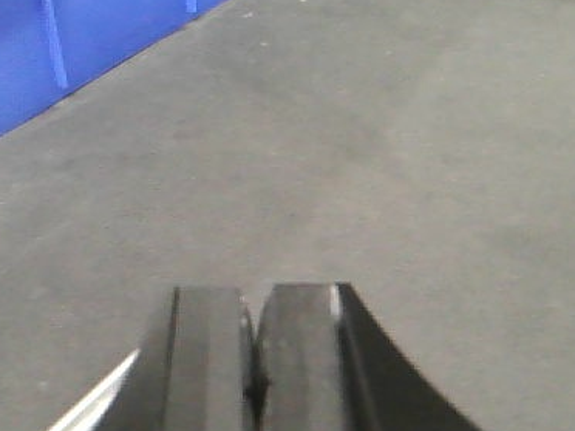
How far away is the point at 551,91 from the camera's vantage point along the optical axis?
2.148 feet

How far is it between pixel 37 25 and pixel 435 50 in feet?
1.19

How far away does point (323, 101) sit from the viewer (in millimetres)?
653

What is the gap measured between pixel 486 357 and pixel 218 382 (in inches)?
14.51

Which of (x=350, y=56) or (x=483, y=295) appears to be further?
(x=350, y=56)

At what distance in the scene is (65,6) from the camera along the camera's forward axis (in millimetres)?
620

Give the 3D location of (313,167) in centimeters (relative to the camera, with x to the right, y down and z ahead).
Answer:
(1.9, -3.6, 57.7)

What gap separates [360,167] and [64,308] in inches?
9.39

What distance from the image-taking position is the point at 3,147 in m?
0.60

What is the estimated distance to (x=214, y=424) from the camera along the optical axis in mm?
83

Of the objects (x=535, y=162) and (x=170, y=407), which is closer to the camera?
(x=170, y=407)

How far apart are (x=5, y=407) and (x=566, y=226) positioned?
1.186 feet

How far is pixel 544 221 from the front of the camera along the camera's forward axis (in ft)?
1.72

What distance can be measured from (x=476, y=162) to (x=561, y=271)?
120mm

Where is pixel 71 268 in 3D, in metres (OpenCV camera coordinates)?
(-0.139, 0.034, 0.493)

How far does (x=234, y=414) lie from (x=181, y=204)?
0.47 metres

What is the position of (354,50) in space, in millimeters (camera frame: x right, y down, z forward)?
(65, -159, 725)

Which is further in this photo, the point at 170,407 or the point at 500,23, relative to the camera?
the point at 500,23

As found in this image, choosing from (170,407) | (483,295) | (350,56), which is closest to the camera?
(170,407)

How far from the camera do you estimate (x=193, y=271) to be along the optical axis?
0.49m

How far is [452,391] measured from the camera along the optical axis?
16.40 inches

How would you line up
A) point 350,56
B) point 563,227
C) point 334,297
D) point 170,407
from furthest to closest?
point 350,56, point 563,227, point 334,297, point 170,407

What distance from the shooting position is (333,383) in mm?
91
